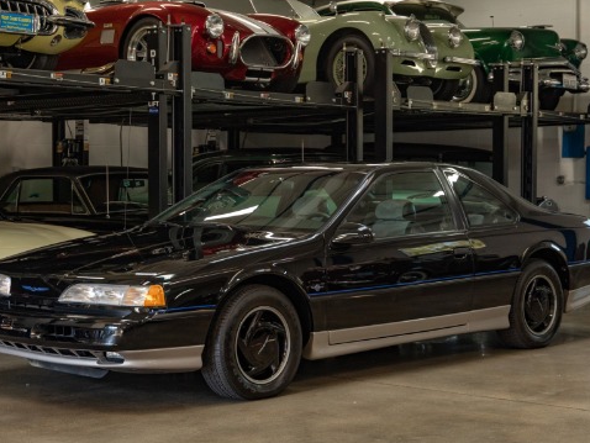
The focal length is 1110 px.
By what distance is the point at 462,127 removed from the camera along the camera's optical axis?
51.1ft

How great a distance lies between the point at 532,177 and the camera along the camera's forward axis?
1299cm

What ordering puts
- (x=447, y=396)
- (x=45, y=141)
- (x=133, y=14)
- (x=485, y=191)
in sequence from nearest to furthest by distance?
1. (x=447, y=396)
2. (x=485, y=191)
3. (x=133, y=14)
4. (x=45, y=141)

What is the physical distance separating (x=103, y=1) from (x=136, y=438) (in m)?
6.12

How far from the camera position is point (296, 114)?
1172 centimetres

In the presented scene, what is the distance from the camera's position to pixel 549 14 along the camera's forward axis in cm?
1562

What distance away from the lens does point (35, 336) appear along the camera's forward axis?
5747 millimetres

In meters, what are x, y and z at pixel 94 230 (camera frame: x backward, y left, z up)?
(-10.29, 1.87, -0.08)

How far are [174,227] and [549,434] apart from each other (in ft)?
8.73

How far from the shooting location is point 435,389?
6.35 meters

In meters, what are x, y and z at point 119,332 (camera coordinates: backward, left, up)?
(-5.48, 0.87, -0.55)

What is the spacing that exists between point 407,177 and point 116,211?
4.38 meters

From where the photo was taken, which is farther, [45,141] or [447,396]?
[45,141]

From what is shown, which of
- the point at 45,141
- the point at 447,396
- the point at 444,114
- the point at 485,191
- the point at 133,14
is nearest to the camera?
the point at 447,396

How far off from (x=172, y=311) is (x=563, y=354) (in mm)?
3261

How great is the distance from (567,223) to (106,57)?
4281mm

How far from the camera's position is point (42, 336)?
5.73 meters

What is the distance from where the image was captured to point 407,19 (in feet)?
36.3

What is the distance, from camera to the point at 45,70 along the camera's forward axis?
8.04 m

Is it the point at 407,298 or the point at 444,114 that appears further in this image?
the point at 444,114

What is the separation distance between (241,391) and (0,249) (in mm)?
2816

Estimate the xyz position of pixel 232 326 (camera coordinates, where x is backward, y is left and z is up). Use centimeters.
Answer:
(-576, 32, -55)

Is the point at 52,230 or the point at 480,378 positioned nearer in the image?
the point at 480,378
